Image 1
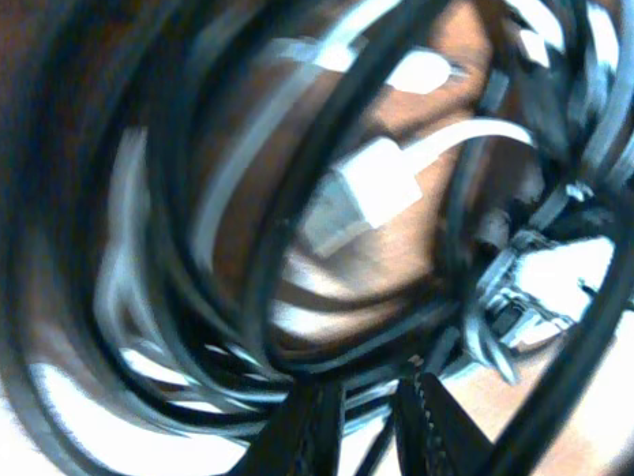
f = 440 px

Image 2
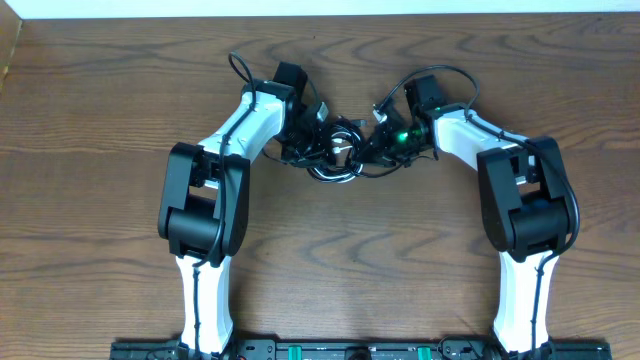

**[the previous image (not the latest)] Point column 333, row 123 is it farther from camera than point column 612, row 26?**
no

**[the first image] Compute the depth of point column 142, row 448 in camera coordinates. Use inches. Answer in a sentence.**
Its depth is about 4.1 in.

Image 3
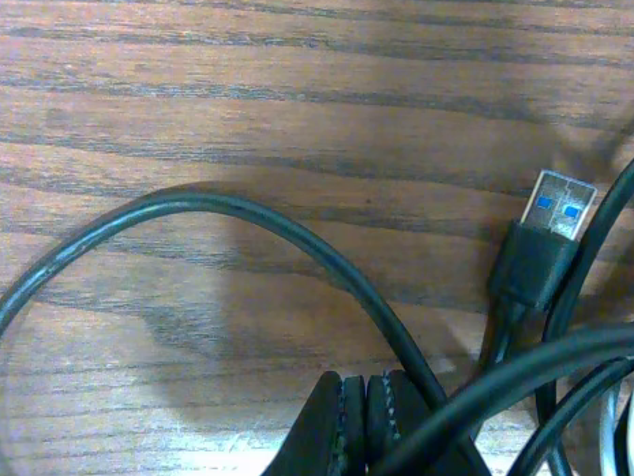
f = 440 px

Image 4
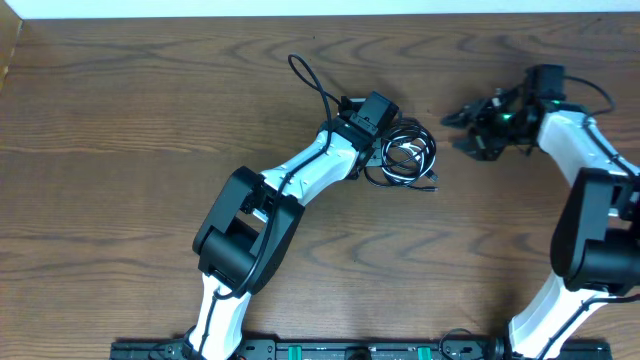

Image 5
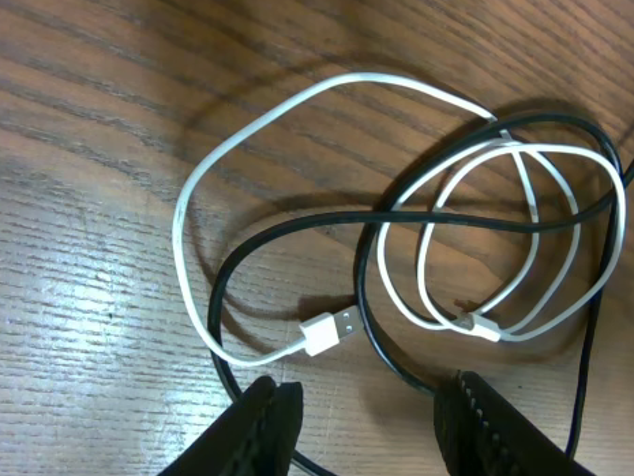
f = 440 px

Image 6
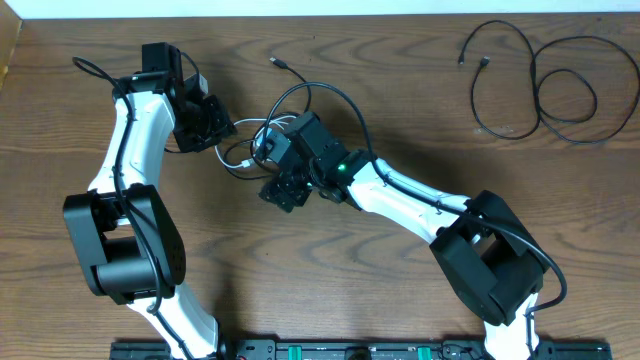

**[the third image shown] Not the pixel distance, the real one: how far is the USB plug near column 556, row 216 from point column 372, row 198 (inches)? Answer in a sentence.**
I get 1.7 in.

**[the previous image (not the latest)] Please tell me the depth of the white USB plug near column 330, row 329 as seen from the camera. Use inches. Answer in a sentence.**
The white USB plug near column 330, row 329 sits about 7.1 in away.

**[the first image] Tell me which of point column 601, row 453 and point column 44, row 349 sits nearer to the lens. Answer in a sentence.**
Point column 44, row 349 is closest.

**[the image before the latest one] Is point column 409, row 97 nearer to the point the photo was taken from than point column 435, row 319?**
yes

